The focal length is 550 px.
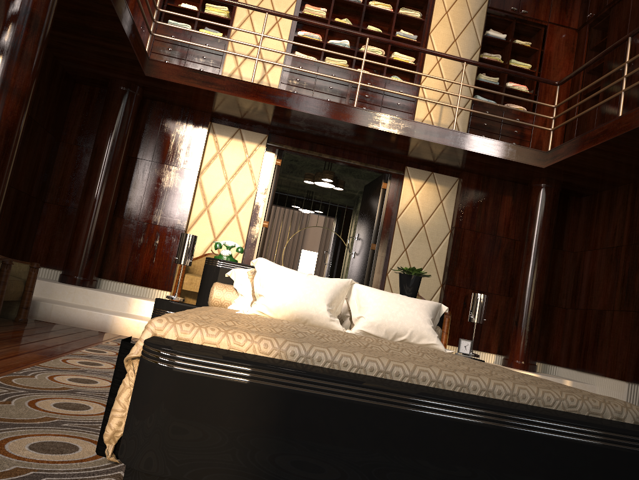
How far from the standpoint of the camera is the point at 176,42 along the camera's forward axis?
5.78 m

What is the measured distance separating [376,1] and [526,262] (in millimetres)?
3317

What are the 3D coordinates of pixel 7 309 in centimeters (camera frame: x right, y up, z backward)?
(-219, -48, -389)

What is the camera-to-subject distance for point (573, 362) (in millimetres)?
5547

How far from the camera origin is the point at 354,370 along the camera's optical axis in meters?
1.49

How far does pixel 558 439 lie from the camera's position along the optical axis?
4.25ft

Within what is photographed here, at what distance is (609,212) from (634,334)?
128cm

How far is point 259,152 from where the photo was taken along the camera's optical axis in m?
5.72

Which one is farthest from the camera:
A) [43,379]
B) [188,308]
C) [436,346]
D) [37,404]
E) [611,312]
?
[611,312]

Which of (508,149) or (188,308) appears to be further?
(508,149)

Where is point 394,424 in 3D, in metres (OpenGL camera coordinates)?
(0.17, -0.41, -1.25)

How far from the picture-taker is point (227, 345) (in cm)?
146

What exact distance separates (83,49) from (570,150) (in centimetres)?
425

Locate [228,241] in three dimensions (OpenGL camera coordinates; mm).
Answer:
(-577, -10, -3494)

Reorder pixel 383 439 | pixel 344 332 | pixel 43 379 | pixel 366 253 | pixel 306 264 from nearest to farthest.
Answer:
1. pixel 383 439
2. pixel 43 379
3. pixel 344 332
4. pixel 366 253
5. pixel 306 264

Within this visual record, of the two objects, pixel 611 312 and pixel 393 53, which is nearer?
pixel 611 312

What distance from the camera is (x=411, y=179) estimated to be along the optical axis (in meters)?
5.89

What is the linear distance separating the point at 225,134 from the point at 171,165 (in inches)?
25.1

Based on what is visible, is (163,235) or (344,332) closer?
(344,332)

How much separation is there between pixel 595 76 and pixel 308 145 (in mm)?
3303

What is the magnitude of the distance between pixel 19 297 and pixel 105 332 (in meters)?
0.67

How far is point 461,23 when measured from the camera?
615 centimetres

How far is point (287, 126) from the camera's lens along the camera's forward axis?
5544 millimetres
